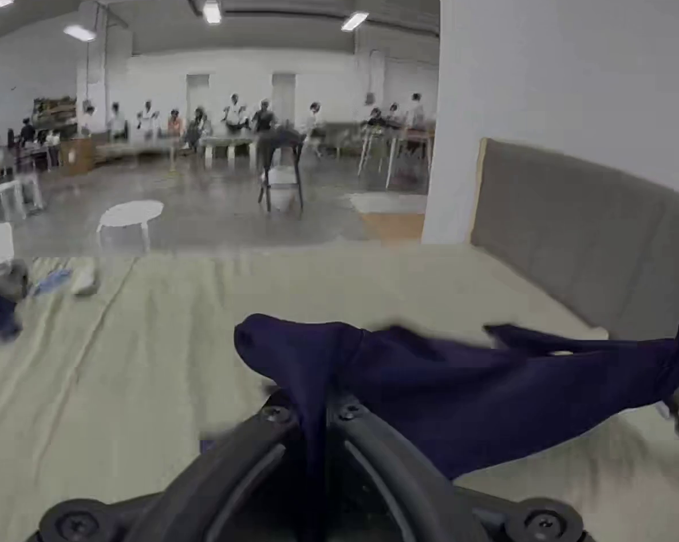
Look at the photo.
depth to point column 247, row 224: 2.645 m.
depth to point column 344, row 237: 2.482 m.
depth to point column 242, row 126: 6.200 m.
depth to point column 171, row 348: 0.503 m.
